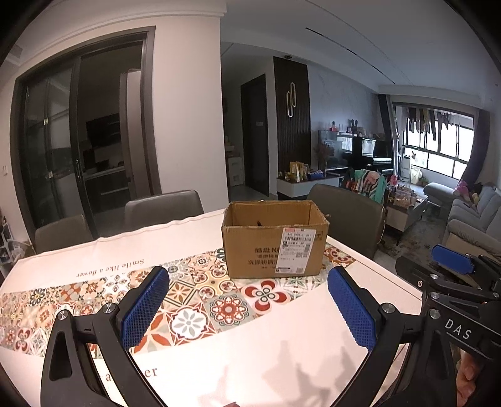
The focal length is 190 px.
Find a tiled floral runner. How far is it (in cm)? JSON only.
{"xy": [202, 304], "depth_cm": 38.6}
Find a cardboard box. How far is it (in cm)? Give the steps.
Location: (254, 228)
Edges: (222, 240), (325, 238)
Span in pixels = sqrt((325 - 222)**2 + (240 - 238)**2) = 103 px
Physical span ~ 22.9 cm
Distance = focal length * physical span / span in pixels = 190 * 22.9 / 103 = 42.2 cm
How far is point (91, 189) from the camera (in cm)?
257.2
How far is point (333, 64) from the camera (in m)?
2.339
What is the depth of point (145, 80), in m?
1.093
